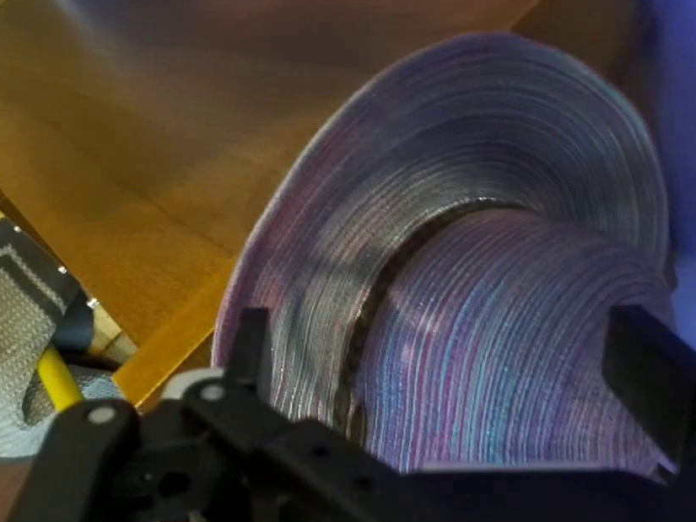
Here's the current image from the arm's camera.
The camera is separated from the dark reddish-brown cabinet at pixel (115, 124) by 0.538 m.
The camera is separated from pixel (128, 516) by 0.110 m.
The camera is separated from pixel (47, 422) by 1.537 m.
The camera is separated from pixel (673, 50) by 0.490 m.
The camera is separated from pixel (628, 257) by 0.316 m.
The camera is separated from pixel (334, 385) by 0.328 m.
